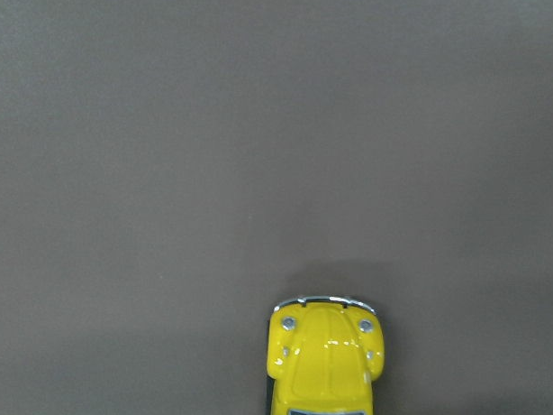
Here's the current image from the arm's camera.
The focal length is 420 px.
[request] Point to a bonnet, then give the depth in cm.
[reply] [324, 360], 16.6 centimetres
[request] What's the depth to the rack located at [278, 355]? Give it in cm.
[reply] I can't see the rack here.
